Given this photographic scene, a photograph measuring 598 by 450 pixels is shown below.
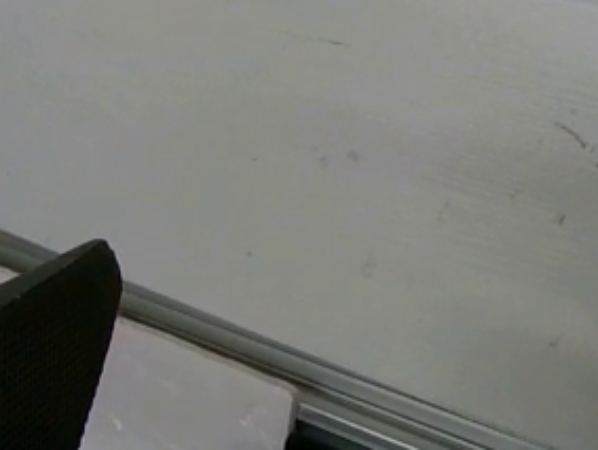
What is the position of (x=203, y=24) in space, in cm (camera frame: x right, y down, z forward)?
(-4.6, -9.8, 40.8)

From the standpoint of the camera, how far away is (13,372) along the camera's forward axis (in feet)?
0.38

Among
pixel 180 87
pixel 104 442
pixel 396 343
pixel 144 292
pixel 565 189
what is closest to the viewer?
pixel 565 189

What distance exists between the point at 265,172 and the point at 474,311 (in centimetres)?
12.2

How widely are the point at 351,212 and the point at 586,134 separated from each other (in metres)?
0.12

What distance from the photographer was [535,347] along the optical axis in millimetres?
358

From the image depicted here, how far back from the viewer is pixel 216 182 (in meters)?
0.43

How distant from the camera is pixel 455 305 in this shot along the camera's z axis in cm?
37.4

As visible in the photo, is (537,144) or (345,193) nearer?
(537,144)

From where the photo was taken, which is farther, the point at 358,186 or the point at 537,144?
the point at 358,186

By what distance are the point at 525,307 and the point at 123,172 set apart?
227 mm

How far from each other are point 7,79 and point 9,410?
40.8 centimetres

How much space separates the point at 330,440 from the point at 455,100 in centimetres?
18.7

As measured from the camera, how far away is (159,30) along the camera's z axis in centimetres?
42.3

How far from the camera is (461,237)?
0.36 m

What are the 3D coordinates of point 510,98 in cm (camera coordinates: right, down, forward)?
(8.8, -5.3, 33.7)

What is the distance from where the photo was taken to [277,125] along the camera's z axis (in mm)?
399

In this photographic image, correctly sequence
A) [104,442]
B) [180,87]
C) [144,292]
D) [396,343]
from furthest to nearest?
[104,442] > [144,292] > [180,87] > [396,343]

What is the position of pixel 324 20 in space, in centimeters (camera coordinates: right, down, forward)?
(1.2, -9.3, 37.3)

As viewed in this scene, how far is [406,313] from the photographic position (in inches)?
15.29

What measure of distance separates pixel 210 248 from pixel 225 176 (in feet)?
0.13

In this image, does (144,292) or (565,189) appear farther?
(144,292)

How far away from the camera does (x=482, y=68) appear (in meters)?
0.34
